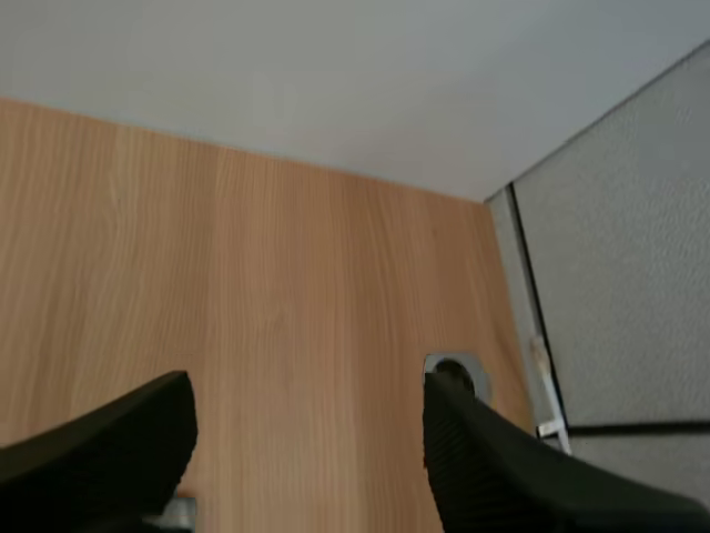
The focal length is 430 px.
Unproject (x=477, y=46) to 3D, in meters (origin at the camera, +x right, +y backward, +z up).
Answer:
(0.087, -0.310, 0.164)

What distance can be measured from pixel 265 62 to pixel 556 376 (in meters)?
0.400

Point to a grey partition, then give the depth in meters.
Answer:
(621, 279), 0.380 meters

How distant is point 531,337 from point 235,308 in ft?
1.040

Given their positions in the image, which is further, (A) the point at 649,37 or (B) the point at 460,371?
(B) the point at 460,371

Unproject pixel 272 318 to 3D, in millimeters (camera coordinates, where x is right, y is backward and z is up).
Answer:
(-73, -370, -41)

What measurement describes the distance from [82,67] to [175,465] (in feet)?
1.049

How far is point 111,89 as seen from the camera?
32.8 cm

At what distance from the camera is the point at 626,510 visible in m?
0.053

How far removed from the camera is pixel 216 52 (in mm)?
302

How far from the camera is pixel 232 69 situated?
0.317m

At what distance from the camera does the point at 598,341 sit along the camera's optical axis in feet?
1.319

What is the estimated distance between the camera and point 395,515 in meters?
0.356

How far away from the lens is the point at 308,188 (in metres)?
0.435

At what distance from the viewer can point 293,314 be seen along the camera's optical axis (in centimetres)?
38.0

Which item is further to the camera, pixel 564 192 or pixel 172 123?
pixel 564 192

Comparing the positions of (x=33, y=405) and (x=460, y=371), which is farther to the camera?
(x=460, y=371)

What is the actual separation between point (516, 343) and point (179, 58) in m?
0.427
